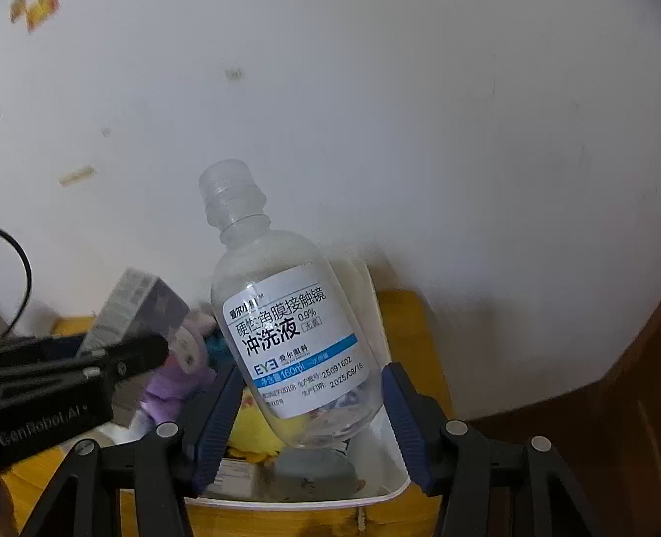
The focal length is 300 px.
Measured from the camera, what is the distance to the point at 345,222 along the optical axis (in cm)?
35.1

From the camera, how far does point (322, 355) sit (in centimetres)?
10.6

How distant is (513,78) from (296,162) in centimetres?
26.9

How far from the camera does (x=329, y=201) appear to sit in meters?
0.335

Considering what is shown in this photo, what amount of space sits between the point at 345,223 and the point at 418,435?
297mm

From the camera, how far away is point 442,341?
1.634 ft

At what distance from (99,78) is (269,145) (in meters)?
0.230

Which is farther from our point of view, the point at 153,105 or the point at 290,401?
the point at 153,105

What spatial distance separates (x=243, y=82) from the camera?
0.248m

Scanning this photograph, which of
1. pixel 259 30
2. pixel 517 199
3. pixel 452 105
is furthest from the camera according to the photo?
pixel 517 199

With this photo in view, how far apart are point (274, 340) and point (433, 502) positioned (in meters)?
0.246

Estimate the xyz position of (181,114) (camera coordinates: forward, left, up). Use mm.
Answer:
(263, 156, 168)

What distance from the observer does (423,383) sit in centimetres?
31.8

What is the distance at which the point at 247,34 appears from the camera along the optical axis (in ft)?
0.717

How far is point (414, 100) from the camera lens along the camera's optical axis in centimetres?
26.7

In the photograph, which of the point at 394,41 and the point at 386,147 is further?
the point at 386,147

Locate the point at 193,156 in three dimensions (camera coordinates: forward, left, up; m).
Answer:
(0.293, 0.149, 0.127)

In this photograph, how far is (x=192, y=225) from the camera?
0.345 metres

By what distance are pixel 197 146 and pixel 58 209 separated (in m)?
0.264

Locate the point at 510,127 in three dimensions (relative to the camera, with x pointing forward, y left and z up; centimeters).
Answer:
(27.7, -21.2, 16.5)

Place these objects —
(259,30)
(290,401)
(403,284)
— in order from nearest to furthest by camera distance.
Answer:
(290,401)
(259,30)
(403,284)

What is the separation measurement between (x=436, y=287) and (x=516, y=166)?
209 mm

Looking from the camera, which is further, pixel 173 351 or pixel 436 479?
pixel 173 351
